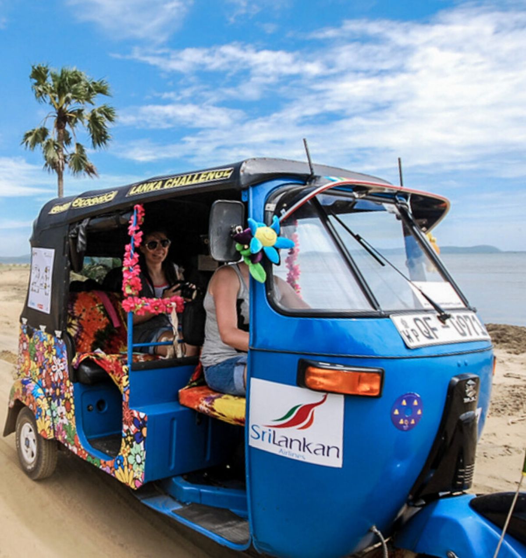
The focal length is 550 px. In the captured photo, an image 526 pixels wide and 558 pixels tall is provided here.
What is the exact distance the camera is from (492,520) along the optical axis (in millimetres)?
2441

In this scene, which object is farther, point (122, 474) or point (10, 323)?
point (10, 323)

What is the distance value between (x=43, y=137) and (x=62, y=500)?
15647 millimetres

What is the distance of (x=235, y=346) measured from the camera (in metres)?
3.21

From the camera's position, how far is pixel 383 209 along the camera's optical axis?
3.40m

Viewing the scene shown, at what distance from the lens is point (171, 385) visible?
3871 millimetres

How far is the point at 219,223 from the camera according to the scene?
2.86 meters

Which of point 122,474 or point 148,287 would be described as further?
point 148,287

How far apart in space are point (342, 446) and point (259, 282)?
928 millimetres

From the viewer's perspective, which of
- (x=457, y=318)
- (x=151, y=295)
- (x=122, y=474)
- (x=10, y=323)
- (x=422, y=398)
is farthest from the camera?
(x=10, y=323)

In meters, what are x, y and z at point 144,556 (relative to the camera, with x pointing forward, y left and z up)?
(3.65, 0.79, -1.85)

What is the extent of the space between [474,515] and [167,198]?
2.46 meters

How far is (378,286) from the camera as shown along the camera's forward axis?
9.62 feet

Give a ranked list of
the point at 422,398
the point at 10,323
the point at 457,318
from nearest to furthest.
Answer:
the point at 422,398, the point at 457,318, the point at 10,323

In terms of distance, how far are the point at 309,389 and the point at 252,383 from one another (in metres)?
0.37

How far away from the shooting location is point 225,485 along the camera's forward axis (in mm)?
3664

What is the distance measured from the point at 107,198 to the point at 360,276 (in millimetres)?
2111

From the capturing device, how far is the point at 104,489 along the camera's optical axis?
4.71 metres

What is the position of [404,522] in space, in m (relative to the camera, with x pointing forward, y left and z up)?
(2.78, -0.72, -1.24)

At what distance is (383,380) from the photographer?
251cm

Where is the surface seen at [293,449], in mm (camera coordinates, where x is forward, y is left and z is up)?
(2713, -151, -844)

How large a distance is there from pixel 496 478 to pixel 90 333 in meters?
3.77
